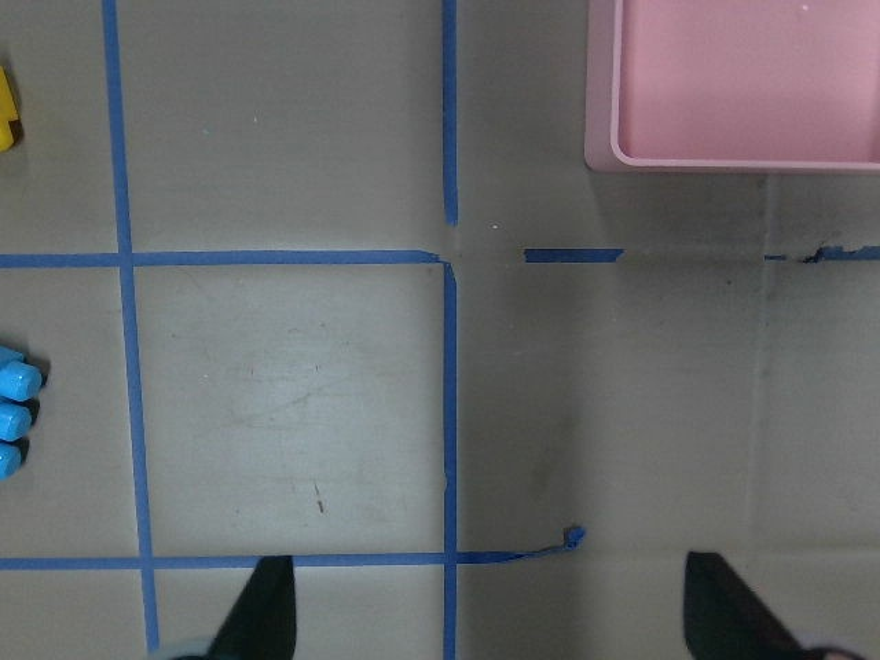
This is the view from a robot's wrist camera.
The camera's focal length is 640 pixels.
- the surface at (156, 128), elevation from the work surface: 0.000 m
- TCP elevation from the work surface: 0.332 m
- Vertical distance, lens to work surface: 0.483 m
